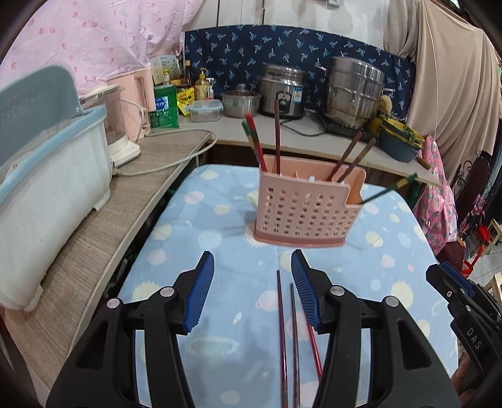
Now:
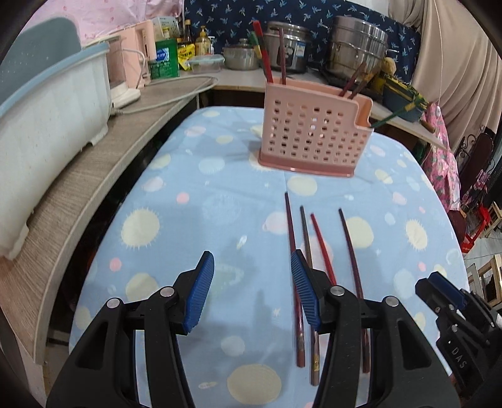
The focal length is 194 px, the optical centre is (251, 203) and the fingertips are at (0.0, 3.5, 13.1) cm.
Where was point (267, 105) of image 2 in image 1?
[261, 191]
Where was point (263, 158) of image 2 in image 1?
[258, 234]
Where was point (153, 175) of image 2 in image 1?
[156, 247]
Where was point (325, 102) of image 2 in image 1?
[316, 188]
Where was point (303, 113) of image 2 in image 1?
[295, 199]
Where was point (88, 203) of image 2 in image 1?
[100, 279]
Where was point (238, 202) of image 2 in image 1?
[234, 281]
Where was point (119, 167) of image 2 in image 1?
[125, 243]
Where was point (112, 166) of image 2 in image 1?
[118, 243]
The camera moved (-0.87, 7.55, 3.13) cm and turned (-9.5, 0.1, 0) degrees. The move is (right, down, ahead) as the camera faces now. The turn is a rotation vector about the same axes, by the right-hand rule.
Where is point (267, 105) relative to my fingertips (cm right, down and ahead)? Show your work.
In image 1: (261, 191)
Lens distortion: too large to triangulate
Depth by eye ≈ 25.3 cm
Right of the camera ≈ 2.3 cm
Down from the camera ≈ -14.1 cm
From the fingertips = (right, down, depth) − fingertips = (2.3, -14.1, 25.3) − (0.0, 3.5, 13.1) = (2.3, -17.6, 12.2) cm
Would the fingertips close on that exact spot? no
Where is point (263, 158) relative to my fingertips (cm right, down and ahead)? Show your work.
In image 1: (258, 234)
Lens distortion: small
With the camera's turn undone = (258, 234) rotated by (9.5, -0.1, 0) degrees = (258, 202)
Parallax in y = 202 − 158 = 44 px
Pixels from centre = 202 − 203 = -1 px
Depth = (focal length × move down − pixels from centre × move ahead) ÷ parallax = (194 × 7.55 − (-1) × 3.13) ÷ 44 = (1464.7 − (-3.13)) ÷ 44 = 1467.83 ÷ 44 = 33.4 cm
Right of the camera ≈ 2.0 cm
Down from the camera ≈ -7.9 cm
From the fingertips = (right, down, depth) − fingertips = (2.0, -7.9, 33.4) − (0.0, 3.5, 13.1) = (2.0, -11.4, 20.3) cm
Would the fingertips close on that exact spot? no
